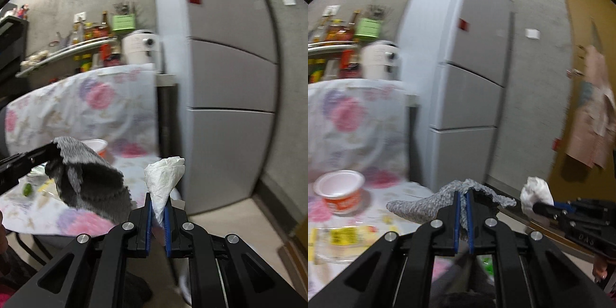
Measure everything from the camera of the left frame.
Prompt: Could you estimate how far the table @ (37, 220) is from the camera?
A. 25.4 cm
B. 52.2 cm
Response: A

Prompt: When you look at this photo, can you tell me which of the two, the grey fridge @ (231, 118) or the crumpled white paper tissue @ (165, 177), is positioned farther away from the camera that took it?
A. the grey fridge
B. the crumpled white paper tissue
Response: A

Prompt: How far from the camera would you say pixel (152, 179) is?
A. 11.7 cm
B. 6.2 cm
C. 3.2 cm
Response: A

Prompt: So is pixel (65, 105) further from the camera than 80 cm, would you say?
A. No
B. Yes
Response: A

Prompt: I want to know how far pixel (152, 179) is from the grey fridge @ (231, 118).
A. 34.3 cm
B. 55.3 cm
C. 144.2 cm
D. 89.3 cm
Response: B

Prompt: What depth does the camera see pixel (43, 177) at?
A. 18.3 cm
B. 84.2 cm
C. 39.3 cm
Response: C

